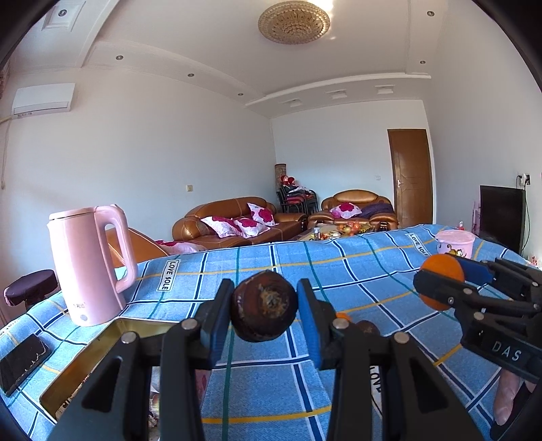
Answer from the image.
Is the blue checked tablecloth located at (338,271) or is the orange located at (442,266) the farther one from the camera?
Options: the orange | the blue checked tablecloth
the blue checked tablecloth
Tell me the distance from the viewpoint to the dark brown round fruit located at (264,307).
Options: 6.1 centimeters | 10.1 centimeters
10.1 centimeters
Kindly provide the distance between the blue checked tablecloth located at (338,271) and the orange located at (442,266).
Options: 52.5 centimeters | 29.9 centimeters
29.9 centimeters
